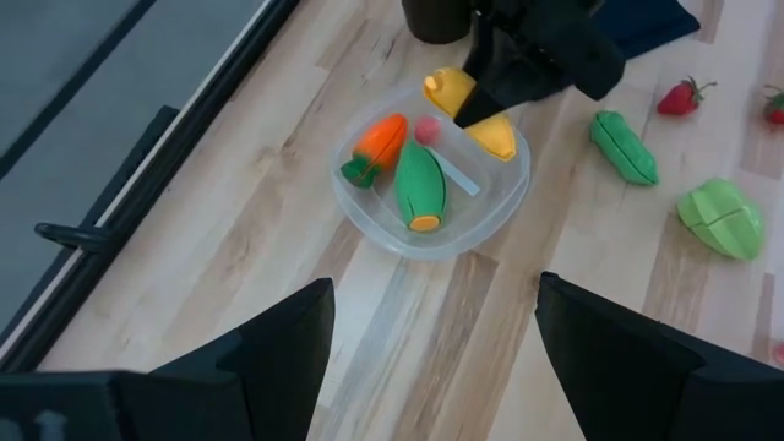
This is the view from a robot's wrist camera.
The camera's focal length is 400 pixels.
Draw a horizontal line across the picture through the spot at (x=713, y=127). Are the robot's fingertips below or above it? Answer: In the picture, the robot's fingertips are below the spot at (x=713, y=127).
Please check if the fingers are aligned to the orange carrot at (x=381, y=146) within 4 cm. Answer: Yep
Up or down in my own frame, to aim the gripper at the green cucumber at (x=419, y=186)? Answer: The gripper should go down.
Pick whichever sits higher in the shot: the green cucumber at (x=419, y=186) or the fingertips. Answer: In the shot, the green cucumber at (x=419, y=186) appears higher than the fingertips.
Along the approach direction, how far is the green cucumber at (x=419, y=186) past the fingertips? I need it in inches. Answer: The green cucumber at (x=419, y=186) is 10.0 in ahead.
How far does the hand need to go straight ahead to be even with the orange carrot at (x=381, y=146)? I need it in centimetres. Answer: Approximately 29.5 cm.
